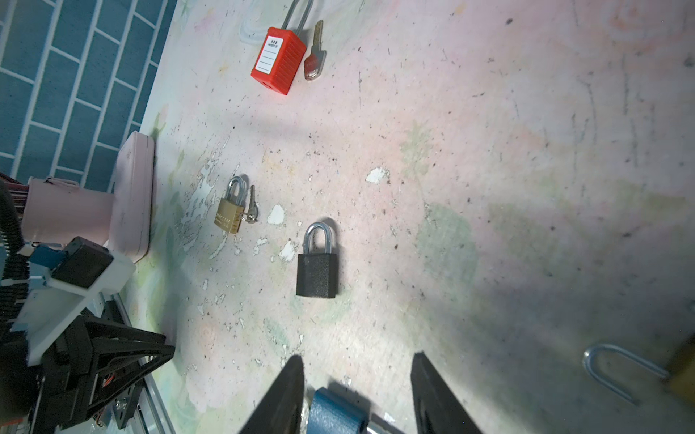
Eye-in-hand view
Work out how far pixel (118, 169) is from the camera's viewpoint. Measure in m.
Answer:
0.421 metres.
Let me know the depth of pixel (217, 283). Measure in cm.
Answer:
25.5 centimetres.
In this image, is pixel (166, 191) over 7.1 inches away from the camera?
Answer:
Yes.
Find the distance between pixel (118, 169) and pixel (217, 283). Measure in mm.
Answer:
345 millimetres.
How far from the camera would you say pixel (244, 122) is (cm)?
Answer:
27.0 centimetres.
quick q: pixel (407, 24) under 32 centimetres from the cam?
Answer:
Yes.
